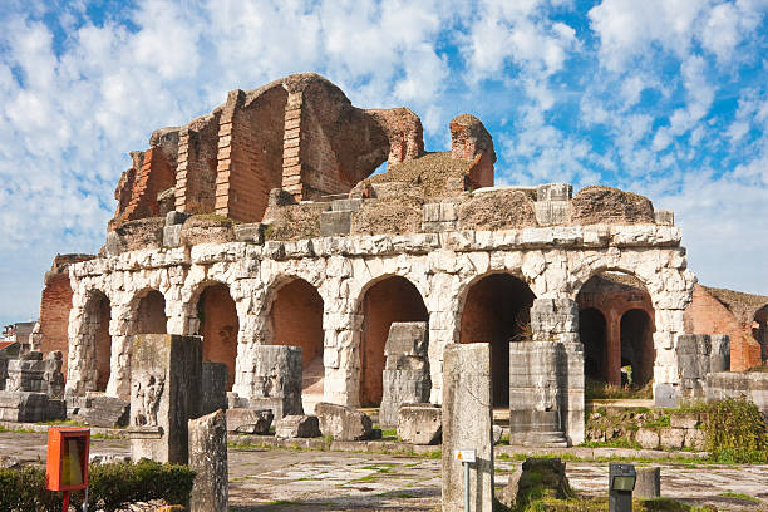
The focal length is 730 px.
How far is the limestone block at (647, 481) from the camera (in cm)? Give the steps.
Edge pixels: (647, 466), (647, 499)
Real size ≈ 30.7 cm
Size in pixels = 499 - 466 = 33 px
Depth = focal length · real size / size in pixels = 730 · 30.7 / 33 = 679.1 cm
